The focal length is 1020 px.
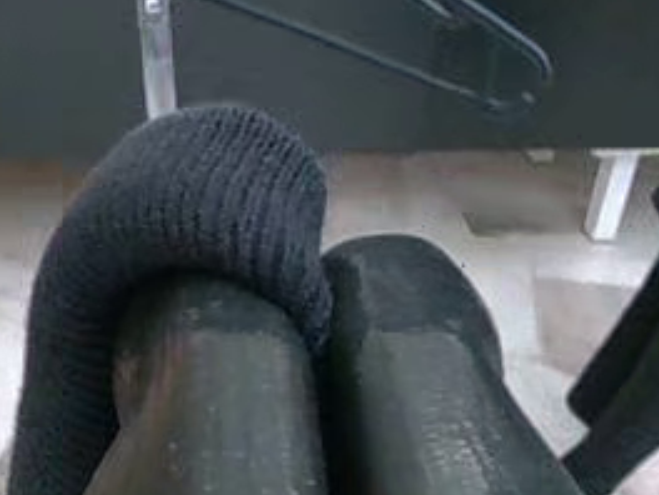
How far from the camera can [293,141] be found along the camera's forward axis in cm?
9.0

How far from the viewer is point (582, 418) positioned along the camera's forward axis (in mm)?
1052

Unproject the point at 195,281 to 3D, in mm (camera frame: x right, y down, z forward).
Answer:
(-11, 3, 82)

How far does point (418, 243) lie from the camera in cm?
9.8

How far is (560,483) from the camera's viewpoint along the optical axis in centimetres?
6.8

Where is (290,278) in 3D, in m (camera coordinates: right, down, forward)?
(-0.003, 0.002, 0.081)

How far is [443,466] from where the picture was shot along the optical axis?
6.6 cm

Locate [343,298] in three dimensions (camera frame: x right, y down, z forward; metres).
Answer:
(0.001, 0.004, 0.090)

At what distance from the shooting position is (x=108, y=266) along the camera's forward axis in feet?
0.277

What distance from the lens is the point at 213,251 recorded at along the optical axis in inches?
3.15

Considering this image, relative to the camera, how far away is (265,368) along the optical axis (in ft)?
0.238

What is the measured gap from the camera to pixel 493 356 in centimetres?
8.5
